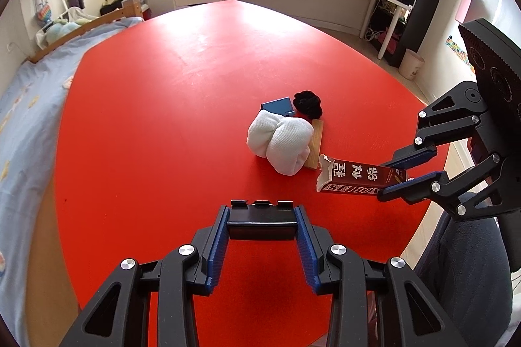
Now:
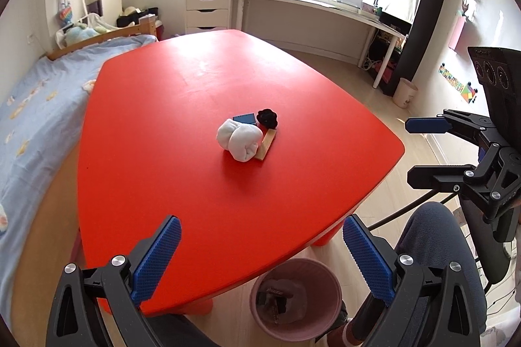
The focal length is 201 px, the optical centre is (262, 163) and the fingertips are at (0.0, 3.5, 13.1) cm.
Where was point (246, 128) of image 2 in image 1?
[295, 126]
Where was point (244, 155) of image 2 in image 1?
[294, 166]
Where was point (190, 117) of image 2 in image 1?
[196, 107]
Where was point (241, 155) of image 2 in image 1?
[289, 167]
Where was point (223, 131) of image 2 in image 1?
[258, 131]
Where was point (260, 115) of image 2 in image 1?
[299, 100]
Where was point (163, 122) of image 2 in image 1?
[160, 118]
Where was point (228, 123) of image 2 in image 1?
[264, 119]
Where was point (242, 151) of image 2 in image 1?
[291, 162]
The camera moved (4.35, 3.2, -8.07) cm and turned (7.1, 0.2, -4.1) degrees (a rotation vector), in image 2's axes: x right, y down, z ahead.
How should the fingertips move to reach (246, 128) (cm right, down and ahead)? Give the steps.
In image 1: (295, 126)
Lens distortion: small
With the camera's turn undone = (295, 126) rotated by (-7.1, -0.2, 4.1) degrees = (295, 154)
Shift in x = 295 - 246 = 49 px
Pixels from centre = 295 - 262 = 33 px
Depth = (focal length * move right - pixels from centre * move ahead) / shift = (201 * 4.35 - 33 * (-8.07)) / 49 = (874.35 - (-266.31)) / 49 = 1140.66 / 49 = 23.3 cm
Right of the camera = (x - centre x) * depth / focal length = (246 - 262) * 23.3 / 201 = -1.9 cm
Down from the camera = (y - centre y) * depth / focal length = (128 - 163) * 23.3 / 201 = -4.1 cm
Offset = (right, down, depth) - fingertips = (-1.9, -4.1, 23.3) - (0.0, 3.5, 13.1) = (-1.9, -7.6, 10.2) cm
Would closing now pinch that exact spot? no
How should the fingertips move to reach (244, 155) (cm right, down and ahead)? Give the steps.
In image 1: (294, 166)
Lens distortion: small
With the camera's turn undone = (294, 166) rotated by (-7.1, -0.2, 4.1) degrees = (292, 193)
Shift in x = 292 - 244 = 48 px
Pixels from centre = 292 - 262 = 30 px
Depth = (focal length * move right - pixels from centre * move ahead) / shift = (201 * 4.35 - 30 * (-8.07)) / 48 = (874.35 - (-242.1)) / 48 = 1116.45 / 48 = 23.3 cm
Right of the camera = (x - centre x) * depth / focal length = (244 - 262) * 23.3 / 201 = -2.1 cm
Down from the camera = (y - centre y) * depth / focal length = (155 - 163) * 23.3 / 201 = -0.9 cm
Offset = (right, down, depth) - fingertips = (-2.1, -0.9, 23.3) - (0.0, 3.5, 13.1) = (-2.1, -4.4, 10.2) cm
Would closing now pinch that exact spot? no
